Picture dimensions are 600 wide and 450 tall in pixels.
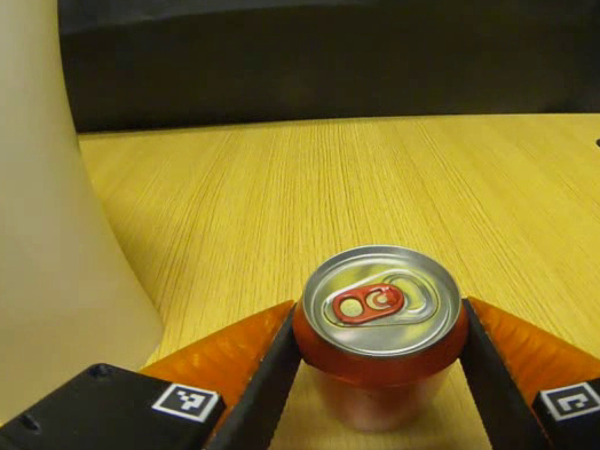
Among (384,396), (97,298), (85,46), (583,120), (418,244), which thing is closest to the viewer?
(384,396)

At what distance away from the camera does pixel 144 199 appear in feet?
1.191

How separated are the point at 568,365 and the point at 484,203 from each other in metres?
0.261

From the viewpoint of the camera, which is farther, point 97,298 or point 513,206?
point 513,206

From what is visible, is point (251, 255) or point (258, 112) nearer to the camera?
point (251, 255)

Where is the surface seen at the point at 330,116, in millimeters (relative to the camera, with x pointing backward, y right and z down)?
(-467, 38, -164)

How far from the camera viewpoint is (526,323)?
0.113 metres

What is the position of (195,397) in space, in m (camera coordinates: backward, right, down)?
(-0.083, -0.030, 0.052)

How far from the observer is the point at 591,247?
239 millimetres

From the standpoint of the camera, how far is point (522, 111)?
0.461 m

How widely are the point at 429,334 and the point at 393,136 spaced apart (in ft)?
1.218

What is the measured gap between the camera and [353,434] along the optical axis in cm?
16.7

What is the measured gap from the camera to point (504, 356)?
96 millimetres

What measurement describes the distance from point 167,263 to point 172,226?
0.171ft

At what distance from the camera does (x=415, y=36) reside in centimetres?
36.7

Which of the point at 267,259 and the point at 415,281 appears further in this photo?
the point at 267,259

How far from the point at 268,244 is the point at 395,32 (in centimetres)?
31.1

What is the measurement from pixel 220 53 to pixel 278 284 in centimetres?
30.5

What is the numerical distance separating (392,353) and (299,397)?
110mm

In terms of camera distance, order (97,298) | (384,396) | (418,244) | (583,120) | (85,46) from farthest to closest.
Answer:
1. (583,120)
2. (85,46)
3. (418,244)
4. (97,298)
5. (384,396)

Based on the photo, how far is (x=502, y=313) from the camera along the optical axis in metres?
0.124

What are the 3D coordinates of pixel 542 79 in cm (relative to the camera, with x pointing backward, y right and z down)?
(-41.0, 35.2, -23.6)

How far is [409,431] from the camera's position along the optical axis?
0.534 ft
